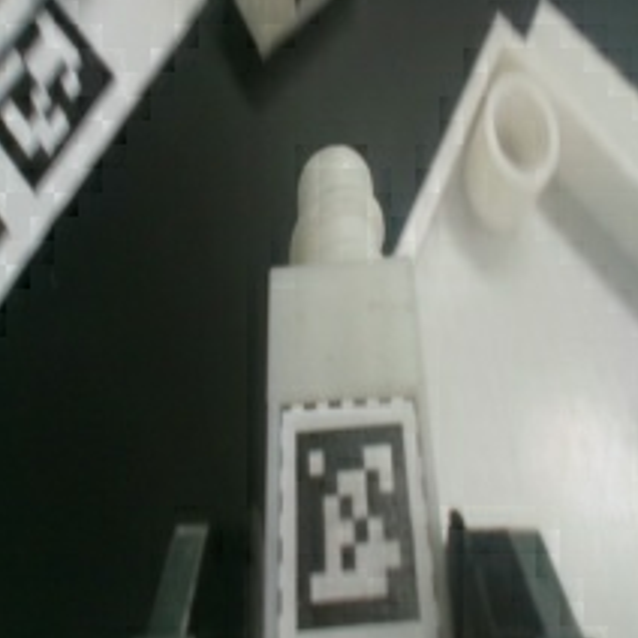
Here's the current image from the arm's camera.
> Would you say the surface at (296, 176) sits under 10 centimeters away from the camera?
no
> Estimate depth: the surface at (46, 467). No need to be exact.
Roughly 19 centimeters from the viewpoint.
> How far is the round socket at (519, 133) from where the picture was taken? No need to be exact.
The depth is 22 centimeters.
